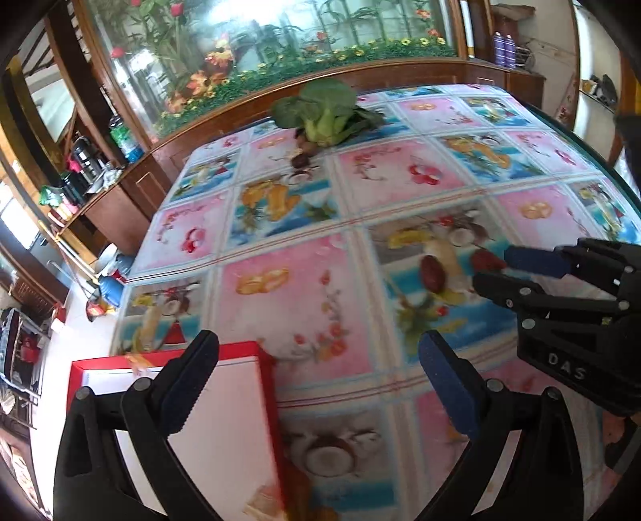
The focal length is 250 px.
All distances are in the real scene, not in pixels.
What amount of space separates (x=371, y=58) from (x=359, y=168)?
101.6 centimetres

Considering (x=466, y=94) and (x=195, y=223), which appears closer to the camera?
(x=195, y=223)

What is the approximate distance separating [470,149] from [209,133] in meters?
1.09

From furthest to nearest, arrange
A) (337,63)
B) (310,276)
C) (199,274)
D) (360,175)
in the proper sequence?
(337,63), (360,175), (199,274), (310,276)

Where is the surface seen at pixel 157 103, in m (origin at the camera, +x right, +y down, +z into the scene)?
(-0.784, -0.787, 0.821)

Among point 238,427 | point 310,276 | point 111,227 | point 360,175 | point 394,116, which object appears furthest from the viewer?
point 111,227

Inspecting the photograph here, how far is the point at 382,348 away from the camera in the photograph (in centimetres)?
14.5

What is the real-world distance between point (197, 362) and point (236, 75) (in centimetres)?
120.9

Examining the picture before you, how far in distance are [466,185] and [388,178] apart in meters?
0.08

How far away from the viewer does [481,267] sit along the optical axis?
6.11 inches

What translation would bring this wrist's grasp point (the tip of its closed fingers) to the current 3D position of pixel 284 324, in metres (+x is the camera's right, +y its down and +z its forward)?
(-0.024, 0.008, 0.044)

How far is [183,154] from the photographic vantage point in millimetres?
1001

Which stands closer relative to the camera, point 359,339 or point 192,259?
point 359,339

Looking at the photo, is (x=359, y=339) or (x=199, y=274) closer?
(x=359, y=339)

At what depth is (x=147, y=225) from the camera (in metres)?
1.10

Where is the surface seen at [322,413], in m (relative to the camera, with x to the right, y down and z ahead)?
(0.003, 0.090, 0.130)

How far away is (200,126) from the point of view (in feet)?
2.99

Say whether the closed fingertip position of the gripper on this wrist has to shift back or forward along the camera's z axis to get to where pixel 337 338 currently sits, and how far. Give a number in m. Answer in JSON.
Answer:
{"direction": "forward", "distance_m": 0.027}

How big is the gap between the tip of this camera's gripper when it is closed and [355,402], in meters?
0.05

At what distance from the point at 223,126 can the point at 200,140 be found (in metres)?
0.14

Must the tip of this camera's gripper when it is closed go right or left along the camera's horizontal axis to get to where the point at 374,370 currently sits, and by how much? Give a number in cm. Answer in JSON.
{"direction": "right", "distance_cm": 3.5}

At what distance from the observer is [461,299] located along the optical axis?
5.81 inches

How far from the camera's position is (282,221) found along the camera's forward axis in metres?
0.24

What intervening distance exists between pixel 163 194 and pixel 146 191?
105 millimetres

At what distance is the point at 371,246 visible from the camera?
195 millimetres

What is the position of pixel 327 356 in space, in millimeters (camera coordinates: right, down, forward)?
(6, 59, 152)

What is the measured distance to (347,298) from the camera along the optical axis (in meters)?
0.17
